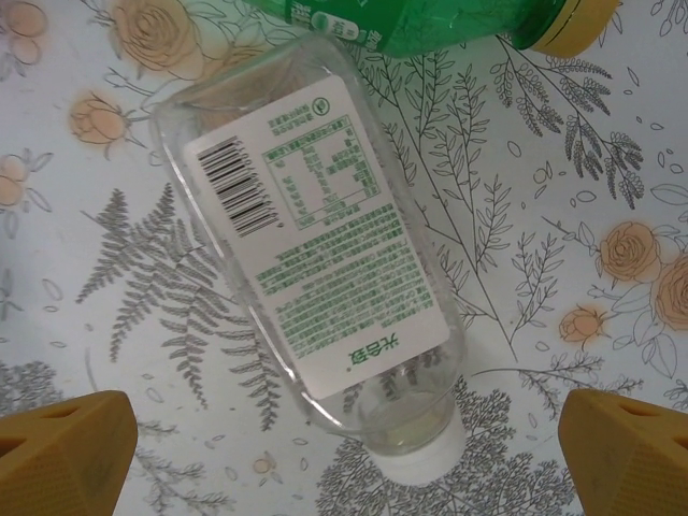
What depth would a depth sensor at the camera report for the bottle seen at (323, 281)?
13.6 centimeters
Taking depth into account, what's the distance between the surface at (314, 224) and the bottle seen at (323, 281)?
1.9 centimeters
distance from camera to the surface at (196, 128)?
12.0 centimeters
Would you say the surface at (83, 324) or the surface at (205, 211) is farther from the camera?
the surface at (83, 324)
Estimate the camera's range to the surface at (314, 224).
13.1 centimeters
